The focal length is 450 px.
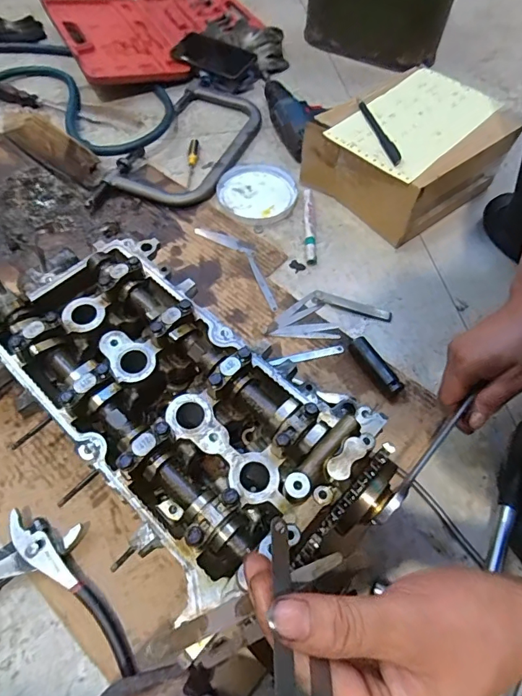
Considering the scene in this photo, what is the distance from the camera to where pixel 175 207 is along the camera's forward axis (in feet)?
2.202

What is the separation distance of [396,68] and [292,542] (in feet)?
2.999

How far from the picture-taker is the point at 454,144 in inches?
23.58

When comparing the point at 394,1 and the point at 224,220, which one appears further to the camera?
the point at 394,1

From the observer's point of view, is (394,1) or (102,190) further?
(394,1)

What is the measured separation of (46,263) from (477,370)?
492 millimetres

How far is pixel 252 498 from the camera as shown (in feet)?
1.163

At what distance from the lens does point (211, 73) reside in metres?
0.824

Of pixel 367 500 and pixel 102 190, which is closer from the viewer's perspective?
pixel 367 500

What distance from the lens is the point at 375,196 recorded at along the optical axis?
0.629 meters

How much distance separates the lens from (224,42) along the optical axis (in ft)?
2.756

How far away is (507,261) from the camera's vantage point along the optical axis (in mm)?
644

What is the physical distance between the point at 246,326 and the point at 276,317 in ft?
0.135

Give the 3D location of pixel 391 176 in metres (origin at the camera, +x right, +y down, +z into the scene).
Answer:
(0.168, -0.220, 0.574)

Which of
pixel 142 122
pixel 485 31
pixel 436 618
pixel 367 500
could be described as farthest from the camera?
pixel 485 31

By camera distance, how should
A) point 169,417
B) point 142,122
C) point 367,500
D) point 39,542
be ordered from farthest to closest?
point 142,122 > point 39,542 > point 169,417 > point 367,500

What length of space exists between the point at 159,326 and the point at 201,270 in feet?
0.760

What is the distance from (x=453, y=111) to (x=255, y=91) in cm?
37.4

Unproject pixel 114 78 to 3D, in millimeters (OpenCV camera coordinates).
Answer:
(-260, -480, 775)

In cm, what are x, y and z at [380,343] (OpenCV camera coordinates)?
(15.2, -0.7, 57.5)

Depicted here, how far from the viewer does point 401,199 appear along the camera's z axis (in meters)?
0.582

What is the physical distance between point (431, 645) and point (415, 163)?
534 millimetres

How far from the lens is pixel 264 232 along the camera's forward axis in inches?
26.08
